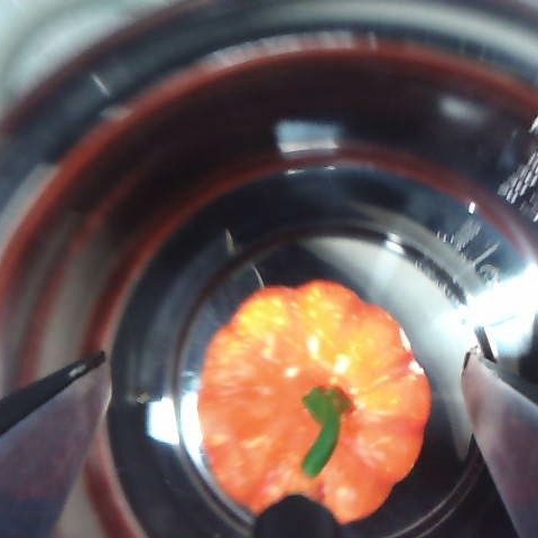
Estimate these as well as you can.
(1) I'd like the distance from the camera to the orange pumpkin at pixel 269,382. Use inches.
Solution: 5.7 in.
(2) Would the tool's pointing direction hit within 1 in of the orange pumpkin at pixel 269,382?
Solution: Yes.
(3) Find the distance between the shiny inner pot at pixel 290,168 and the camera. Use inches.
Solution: 8.3 in.
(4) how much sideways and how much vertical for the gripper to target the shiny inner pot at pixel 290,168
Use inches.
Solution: Right by 0.1 in and up by 1.4 in.
